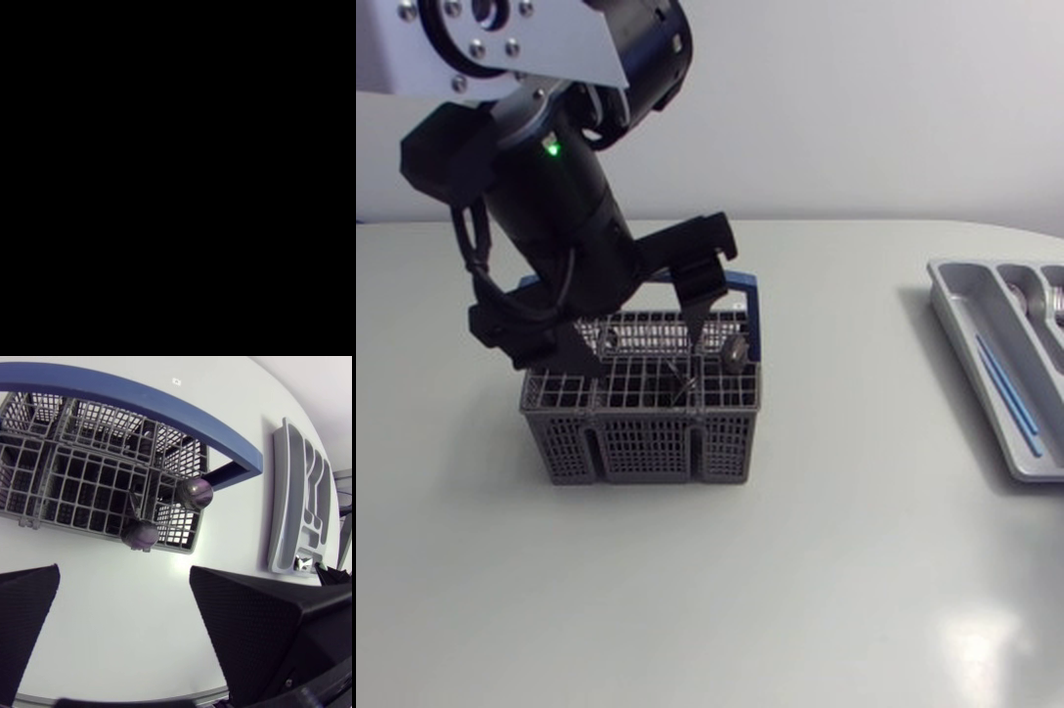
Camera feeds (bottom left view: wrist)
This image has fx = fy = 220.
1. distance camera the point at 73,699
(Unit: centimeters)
27.1 cm
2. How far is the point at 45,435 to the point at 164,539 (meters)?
0.148 m
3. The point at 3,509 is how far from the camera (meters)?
0.142 m
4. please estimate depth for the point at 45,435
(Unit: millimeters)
153 mm
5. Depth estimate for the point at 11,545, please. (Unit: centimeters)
23.4 cm
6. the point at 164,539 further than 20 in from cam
No
